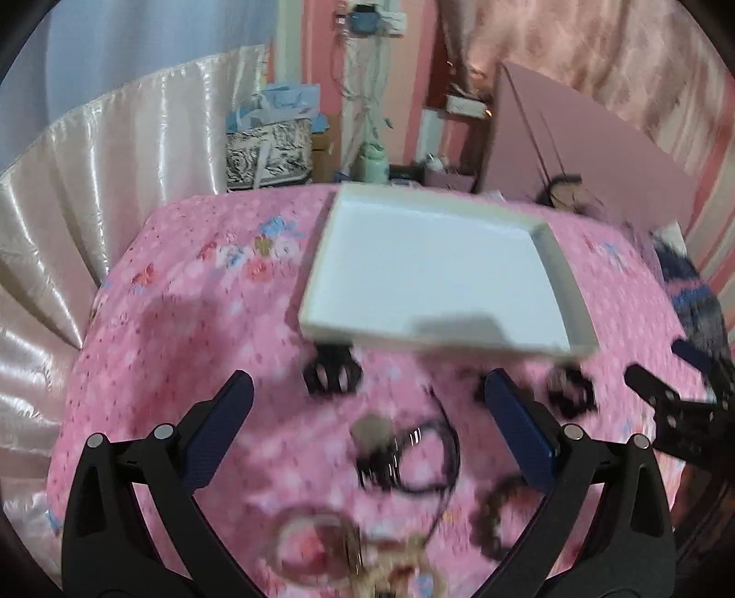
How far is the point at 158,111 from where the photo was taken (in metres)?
0.296

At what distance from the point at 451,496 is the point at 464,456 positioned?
37 millimetres

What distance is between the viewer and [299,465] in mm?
189

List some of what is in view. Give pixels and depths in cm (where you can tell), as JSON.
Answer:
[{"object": "white tray", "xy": [570, 295], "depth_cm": 30.6}, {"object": "black cord bracelet", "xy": [414, 460]}, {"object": "pink bed cover", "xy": [193, 331], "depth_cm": 24.6}]

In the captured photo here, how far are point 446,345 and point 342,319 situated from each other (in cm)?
10.4

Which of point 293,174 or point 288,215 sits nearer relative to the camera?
point 288,215

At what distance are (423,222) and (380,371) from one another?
0.229m

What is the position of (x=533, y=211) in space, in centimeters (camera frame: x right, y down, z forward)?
(30.7, -15.1, 44.4)

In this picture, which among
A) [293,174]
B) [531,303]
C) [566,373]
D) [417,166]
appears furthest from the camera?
[417,166]

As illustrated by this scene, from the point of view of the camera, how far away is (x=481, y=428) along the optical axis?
8.59 inches

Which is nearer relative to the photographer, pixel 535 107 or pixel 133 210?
pixel 133 210

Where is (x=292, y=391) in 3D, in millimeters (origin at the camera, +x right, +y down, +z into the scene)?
(-65, 85, 230)

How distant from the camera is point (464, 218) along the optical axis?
0.401 metres

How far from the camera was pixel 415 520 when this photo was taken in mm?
165

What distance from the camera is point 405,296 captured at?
30.5 centimetres

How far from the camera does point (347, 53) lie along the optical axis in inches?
27.21

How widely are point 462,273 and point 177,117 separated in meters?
0.516

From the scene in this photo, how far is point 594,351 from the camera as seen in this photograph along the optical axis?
23.6 centimetres
